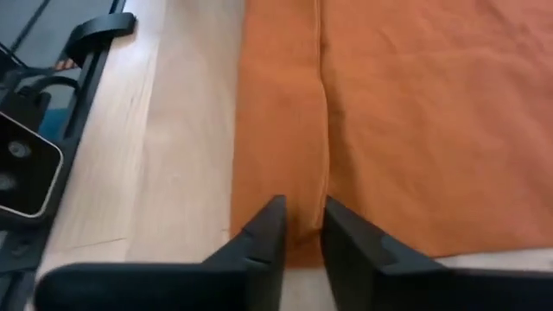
> if the hand moves 0.08 m straight ahead, does it still fall short of the fabric seen at <394, 106>
(Y/N)
N
> lateral/vertical alignment correction for the fabric seen at <394, 106>
0.055 m right, then 0.027 m up
